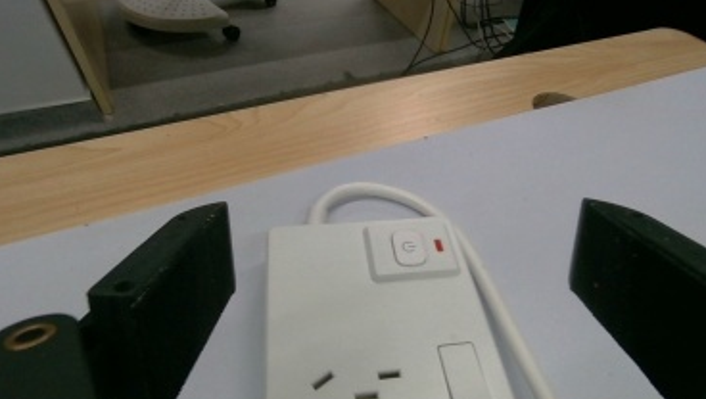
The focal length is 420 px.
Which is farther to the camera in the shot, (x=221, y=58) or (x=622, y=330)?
(x=221, y=58)

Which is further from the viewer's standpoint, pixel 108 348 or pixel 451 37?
pixel 451 37

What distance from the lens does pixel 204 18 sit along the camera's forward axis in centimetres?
149.2

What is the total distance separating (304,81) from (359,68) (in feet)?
0.729

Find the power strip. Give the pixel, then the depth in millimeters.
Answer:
(363, 350), 150 millimeters

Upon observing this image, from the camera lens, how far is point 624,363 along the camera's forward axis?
7.04 inches

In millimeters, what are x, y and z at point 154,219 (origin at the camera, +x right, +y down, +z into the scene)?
(-103, 10, 216)

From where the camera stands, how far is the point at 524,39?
119.0cm

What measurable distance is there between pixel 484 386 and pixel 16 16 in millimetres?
1297

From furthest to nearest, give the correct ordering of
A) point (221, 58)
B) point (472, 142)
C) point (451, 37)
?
point (451, 37) > point (221, 58) > point (472, 142)

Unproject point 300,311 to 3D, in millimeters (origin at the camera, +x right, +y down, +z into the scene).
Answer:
(-20, 43, 159)

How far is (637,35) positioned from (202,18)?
1433mm

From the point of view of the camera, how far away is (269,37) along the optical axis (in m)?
1.635

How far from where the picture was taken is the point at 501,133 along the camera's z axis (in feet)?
0.918

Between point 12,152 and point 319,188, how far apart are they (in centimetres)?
127.5

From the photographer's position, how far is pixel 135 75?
1.416 meters

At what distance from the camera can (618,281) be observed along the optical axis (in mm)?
85

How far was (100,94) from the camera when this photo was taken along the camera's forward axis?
121.3 cm
